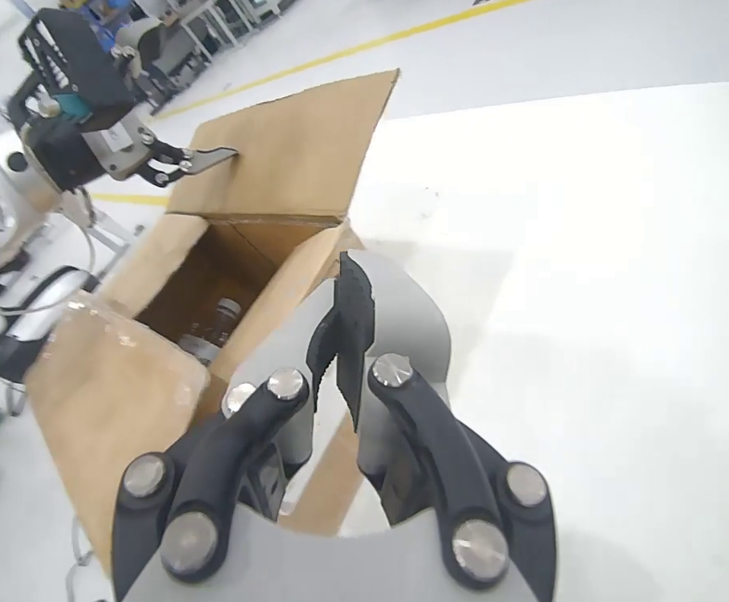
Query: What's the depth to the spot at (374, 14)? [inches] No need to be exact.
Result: About 106 inches
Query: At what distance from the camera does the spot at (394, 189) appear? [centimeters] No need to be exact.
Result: About 51 centimeters
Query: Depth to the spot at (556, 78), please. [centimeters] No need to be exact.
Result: About 139 centimeters
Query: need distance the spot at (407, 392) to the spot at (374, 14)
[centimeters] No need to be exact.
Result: About 337 centimeters
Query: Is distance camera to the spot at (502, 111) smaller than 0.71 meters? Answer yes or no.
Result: Yes
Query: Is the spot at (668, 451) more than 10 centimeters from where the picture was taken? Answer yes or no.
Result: Yes
